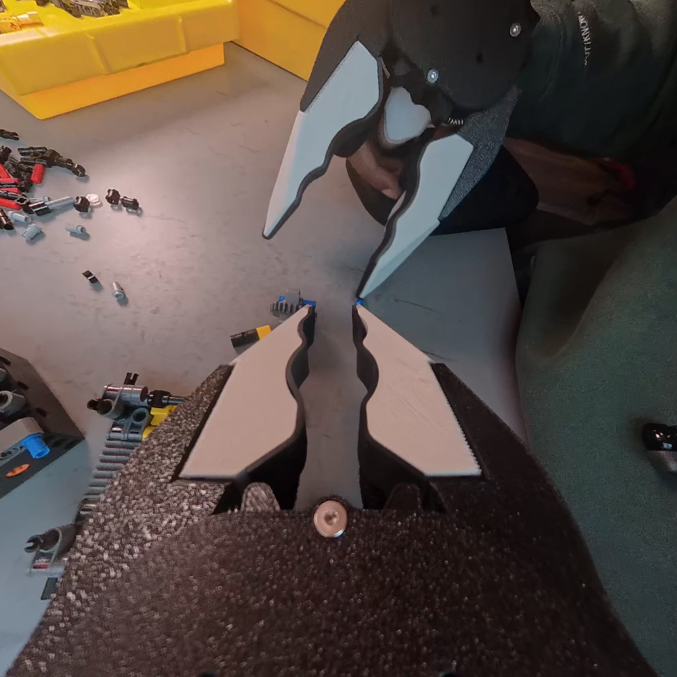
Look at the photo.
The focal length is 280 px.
Question: Which object has the greater depth, the gear @ (284,306) or point (12,8)?
Answer: point (12,8)

Question: Which object has the greater depth, point (479,272) or point (138,223)?
Answer: point (479,272)

Question: Which object has the greater depth, point (645,634) or point (664,34)?
Answer: point (664,34)

